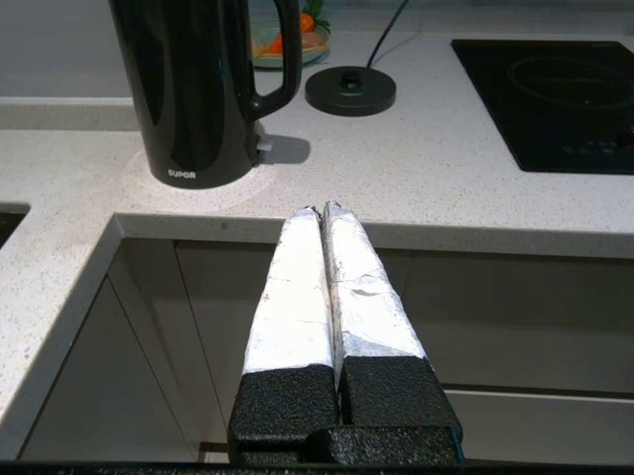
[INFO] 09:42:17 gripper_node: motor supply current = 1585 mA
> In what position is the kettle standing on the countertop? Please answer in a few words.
Upright
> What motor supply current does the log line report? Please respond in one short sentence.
The log line reports a motor supply current of 1585 mA.
> Tell me if point (570, 435) is farther away than point (476, 265). Answer yes or no.
yes
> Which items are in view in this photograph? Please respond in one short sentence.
The view includes a black kettle, a round black base with a cord, a black cooktop, a plate of food, a speckled countertop, cabinets and the gripper's jaws.
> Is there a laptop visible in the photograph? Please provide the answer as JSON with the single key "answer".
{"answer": "no"}
> Give me the depth of the kettle at (191, 93). Reply in plain English.
It's 0.424 meters away.
